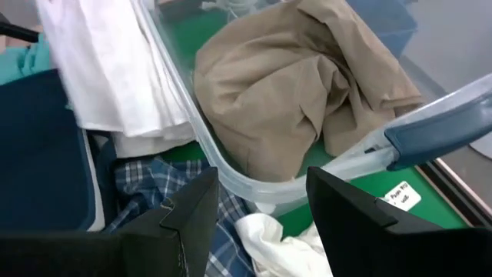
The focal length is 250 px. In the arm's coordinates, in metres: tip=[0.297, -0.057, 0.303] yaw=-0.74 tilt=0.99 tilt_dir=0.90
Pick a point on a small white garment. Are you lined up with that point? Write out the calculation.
Small white garment: pixel (293, 257)
Spot straight below the gripper: (274, 262)
Gap right in the picture ≈ 0.022 m
Gap up in the picture ≈ 0.006 m
Picture right, in the arm's axes = (cos(yaw), sin(yaw)) = (cos(-0.74), sin(-0.74)) = (0.738, -0.674)
Picture up, in the arm's axes = (-sin(yaw), cos(yaw)) = (0.674, 0.738)
Move = gap right × picture right + gap up × picture up = 0.022 × (0.738, -0.674) + 0.006 × (0.674, 0.738) = (0.020, -0.010) m
New position = tip + move = (0.297, -0.057) + (0.020, -0.010) = (0.317, -0.067) m
Distance to move = √(0.020² + (-0.010)²) = 0.022 m
Lined up (within 0.02 m)? 0.022 ≥ 0.02, so no
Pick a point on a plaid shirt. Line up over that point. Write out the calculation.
Plaid shirt: pixel (149, 178)
Spot straight below the gripper: (274, 262)
Gap right in the picture ≈ -0.171 m
Gap up in the picture ≈ 0.113 m
Picture right, in the arm's axes = (cos(yaw), sin(yaw)) = (cos(-0.74), sin(-0.74)) = (0.738, -0.674)
Picture up, in the arm's axes = (-sin(yaw), cos(yaw)) = (0.674, 0.738)
Move = gap right × picture right + gap up × picture up = -0.171 × (0.738, -0.674) + 0.113 × (0.674, 0.738) = (-0.050, 0.199) m
New position = tip + move = (0.297, -0.057) + (-0.050, 0.199) = (0.247, 0.142) m
Distance to move = √((-0.050)² + 0.199²) = 0.205 m
Lined up before moving (within 0.02 m)? 0.205 ≥ 0.02, so no
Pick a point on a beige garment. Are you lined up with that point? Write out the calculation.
Beige garment: pixel (301, 76)
Spot straight below the gripper: (274, 262)
Gap right in the picture ≈ 0.049 m
Gap up in the picture ≈ 0.201 m
Picture right, in the arm's axes = (cos(yaw), sin(yaw)) = (cos(-0.74), sin(-0.74)) = (0.738, -0.674)
Picture up, in the arm's axes = (-sin(yaw), cos(yaw)) = (0.674, 0.738)
Move = gap right × picture right + gap up × picture up = 0.049 × (0.738, -0.674) + 0.201 × (0.674, 0.738) = (0.172, 0.115) m
New position = tip + move = (0.297, -0.057) + (0.172, 0.115) = (0.469, 0.058) m
Distance to move = √(0.172² + 0.115²) = 0.207 m
Lined up (within 0.02 m)? 0.207 ≥ 0.02, so no
